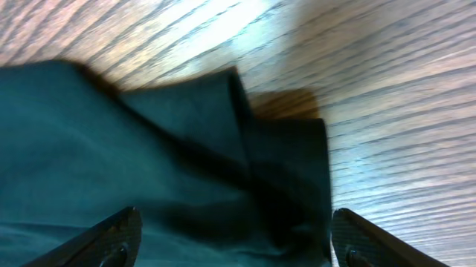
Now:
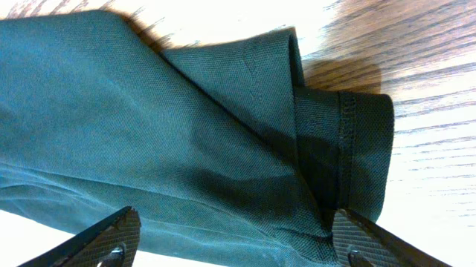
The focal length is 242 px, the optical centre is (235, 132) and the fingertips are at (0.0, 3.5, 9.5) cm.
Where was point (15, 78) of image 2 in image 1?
out of view
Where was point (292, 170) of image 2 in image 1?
[248, 194]
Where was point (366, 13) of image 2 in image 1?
[294, 51]
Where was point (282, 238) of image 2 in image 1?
[243, 261]
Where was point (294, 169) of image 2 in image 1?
[249, 193]
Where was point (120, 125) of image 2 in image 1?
[83, 168]
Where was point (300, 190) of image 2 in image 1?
[255, 212]
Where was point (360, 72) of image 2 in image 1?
[299, 100]
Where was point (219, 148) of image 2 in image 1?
[179, 181]
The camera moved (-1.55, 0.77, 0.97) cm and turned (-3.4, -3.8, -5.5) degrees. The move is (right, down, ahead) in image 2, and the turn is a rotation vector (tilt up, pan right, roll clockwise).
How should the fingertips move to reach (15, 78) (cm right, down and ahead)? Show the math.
Same point in image 1: out of view, so can't triangulate
Depth ≈ 16.8 cm
Right of the camera ≈ -15.5 cm
Down from the camera ≈ -3.8 cm
Offset = (right, down, depth) - fingertips = (-15.5, -3.8, 16.8) - (0.0, 3.5, 9.5) = (-15.5, -7.3, 7.3) cm
Between the fingers? no
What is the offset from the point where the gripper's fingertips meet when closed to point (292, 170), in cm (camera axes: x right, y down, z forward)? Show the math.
Same point in image 1: (248, 194)
Lens distortion: small
Without the rotation = (248, 194) rotated by (3.4, 3.8, 5.5) degrees = (259, 181)
Parallax in x = 259 - 292 = -33 px
Pixels from centre = 259 - 235 = 24 px
Depth = (focal length · move right - pixels from centre · move ahead) / parallax = (242 · (-1.55) - 24 · 0.97) / (-33) = (-375.1 - 23.28) / (-33) = -398.38 / (-33) = 12.1 cm
Right of the camera = (x - centre x) · depth / focal length = (292 - 235) · 12.1 / 242 = 2.8 cm
Down from the camera = (y - centre y) · depth / focal length = (170 - 132) · 12.1 / 242 = 1.9 cm
Offset = (right, down, depth) - fingertips = (2.8, 1.9, 12.1) - (0.0, 3.5, 9.5) = (2.8, -1.6, 2.6) cm
Between the fingers? no
